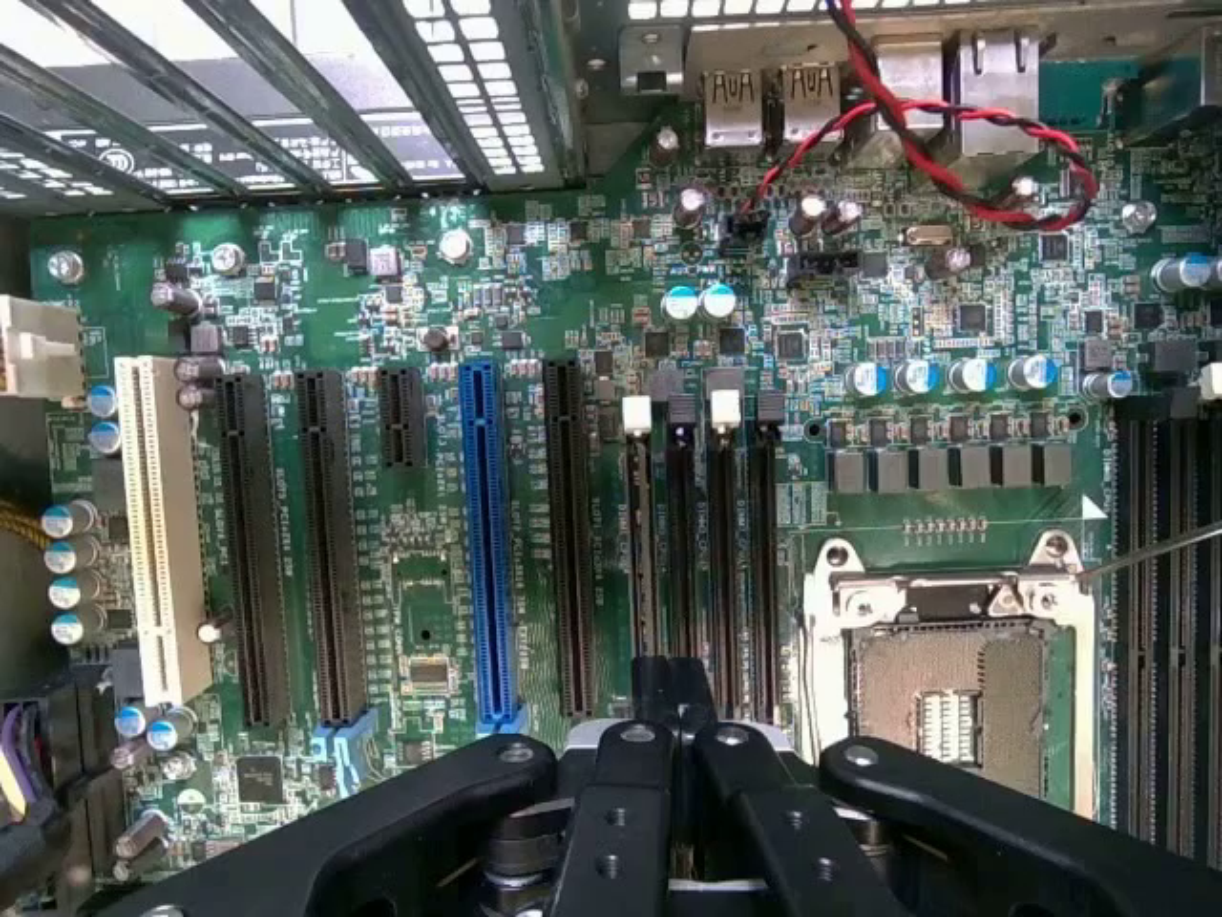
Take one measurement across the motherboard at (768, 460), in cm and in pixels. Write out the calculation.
Real size ≈ 28.8 cm
Opposite edges: (54, 494), (1168, 442)
Size in the image = √((1168 − 54)² + (494 − 442)²) = 1115 px
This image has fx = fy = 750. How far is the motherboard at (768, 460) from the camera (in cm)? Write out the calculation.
Depth = focal length × real size ÷ size in the image = 750 × 28.8 ÷ 1115 = 19.4 cm
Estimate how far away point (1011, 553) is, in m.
0.19
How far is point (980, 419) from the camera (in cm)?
19.0
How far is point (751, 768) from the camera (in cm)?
10.3
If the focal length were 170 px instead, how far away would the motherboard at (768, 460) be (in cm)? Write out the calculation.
Depth = focal length × real size ÷ size in the image = 170 × 28.8 ÷ 1115 = 4.4 cm
